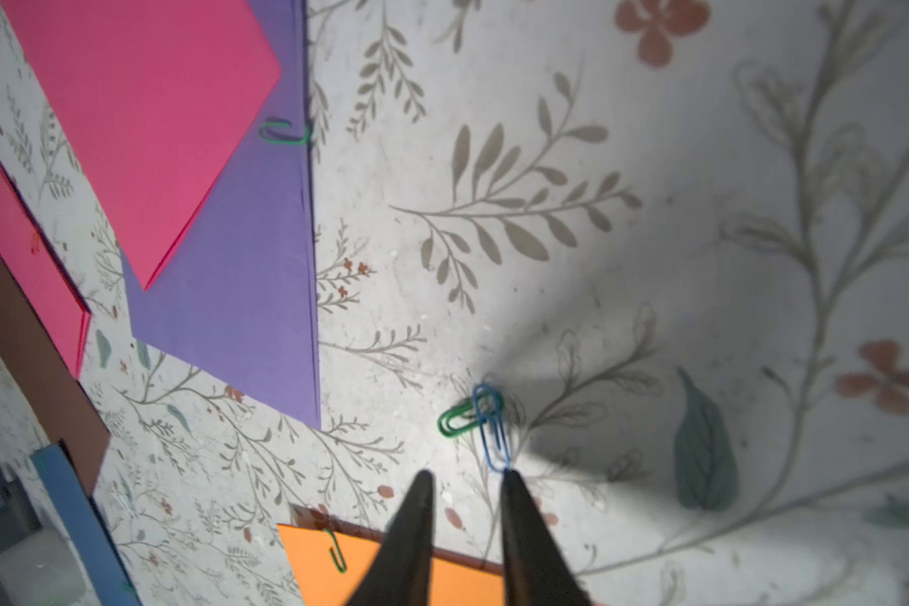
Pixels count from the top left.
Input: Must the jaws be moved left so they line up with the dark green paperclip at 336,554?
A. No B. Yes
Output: B. Yes
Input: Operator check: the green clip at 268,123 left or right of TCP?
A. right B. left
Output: B. left
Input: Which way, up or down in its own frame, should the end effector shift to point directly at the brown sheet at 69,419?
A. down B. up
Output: A. down
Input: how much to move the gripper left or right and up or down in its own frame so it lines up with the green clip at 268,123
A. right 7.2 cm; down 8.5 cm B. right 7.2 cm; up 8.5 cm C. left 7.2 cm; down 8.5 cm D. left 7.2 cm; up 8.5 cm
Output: D. left 7.2 cm; up 8.5 cm
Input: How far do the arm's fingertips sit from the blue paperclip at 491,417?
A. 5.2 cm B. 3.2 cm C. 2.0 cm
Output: C. 2.0 cm
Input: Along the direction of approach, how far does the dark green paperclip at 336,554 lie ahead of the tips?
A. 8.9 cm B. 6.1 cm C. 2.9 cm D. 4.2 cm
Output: C. 2.9 cm
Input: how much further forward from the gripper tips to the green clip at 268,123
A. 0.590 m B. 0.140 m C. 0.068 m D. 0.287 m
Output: C. 0.068 m
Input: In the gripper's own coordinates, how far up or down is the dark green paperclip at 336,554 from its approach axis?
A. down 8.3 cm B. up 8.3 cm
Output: A. down 8.3 cm
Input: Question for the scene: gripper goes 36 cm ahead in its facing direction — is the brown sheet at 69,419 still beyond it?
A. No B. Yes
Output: A. No
